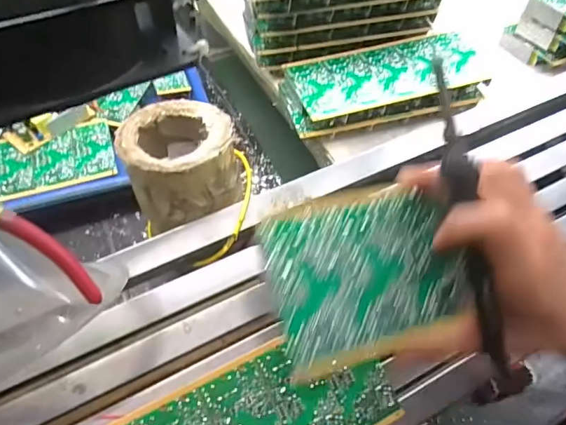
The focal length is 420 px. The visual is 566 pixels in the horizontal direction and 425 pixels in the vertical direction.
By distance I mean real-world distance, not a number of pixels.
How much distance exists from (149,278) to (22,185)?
9.32 inches

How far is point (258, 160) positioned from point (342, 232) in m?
0.322

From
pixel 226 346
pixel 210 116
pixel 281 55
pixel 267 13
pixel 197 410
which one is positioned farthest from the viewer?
pixel 281 55

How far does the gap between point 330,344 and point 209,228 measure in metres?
0.165

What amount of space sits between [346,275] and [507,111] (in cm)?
31.1

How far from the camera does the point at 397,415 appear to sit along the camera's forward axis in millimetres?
318

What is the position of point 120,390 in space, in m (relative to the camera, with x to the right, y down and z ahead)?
(-0.120, 0.132, 0.315)

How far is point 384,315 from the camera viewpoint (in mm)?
251

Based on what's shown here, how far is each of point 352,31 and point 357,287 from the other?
0.360m

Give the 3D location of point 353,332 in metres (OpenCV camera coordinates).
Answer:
(0.041, 0.071, 0.245)

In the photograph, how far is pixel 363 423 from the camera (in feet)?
1.023

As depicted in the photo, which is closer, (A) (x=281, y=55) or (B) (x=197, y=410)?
(B) (x=197, y=410)

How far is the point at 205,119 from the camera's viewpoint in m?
0.384

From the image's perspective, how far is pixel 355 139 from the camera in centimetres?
46.7

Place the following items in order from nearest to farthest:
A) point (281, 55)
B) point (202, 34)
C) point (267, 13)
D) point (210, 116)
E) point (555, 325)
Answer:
point (555, 325) < point (210, 116) < point (267, 13) < point (281, 55) < point (202, 34)

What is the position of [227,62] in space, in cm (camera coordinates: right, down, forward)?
(-8.9, -24.2, 70.1)

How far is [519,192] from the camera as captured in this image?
0.830 feet

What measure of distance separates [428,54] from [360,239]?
0.320 meters

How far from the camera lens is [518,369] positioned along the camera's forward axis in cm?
37.8

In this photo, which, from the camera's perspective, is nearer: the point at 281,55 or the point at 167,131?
the point at 167,131

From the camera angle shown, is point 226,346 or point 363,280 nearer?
point 363,280

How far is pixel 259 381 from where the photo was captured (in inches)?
12.01

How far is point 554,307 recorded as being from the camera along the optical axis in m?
0.238
